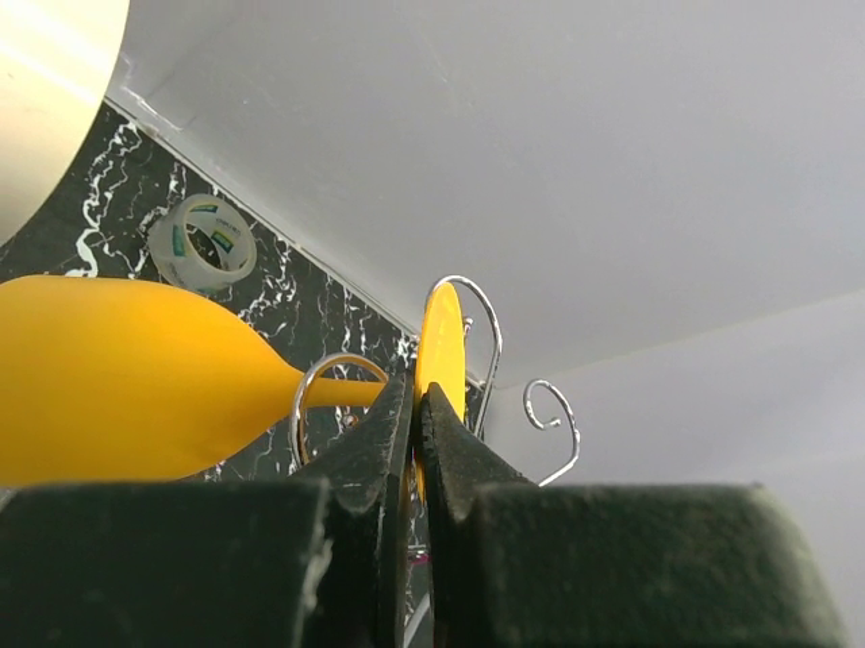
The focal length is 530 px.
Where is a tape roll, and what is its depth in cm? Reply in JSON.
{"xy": [179, 262], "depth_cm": 50.8}
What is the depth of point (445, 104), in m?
0.576
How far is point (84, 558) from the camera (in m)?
0.031
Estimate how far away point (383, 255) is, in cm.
76.5
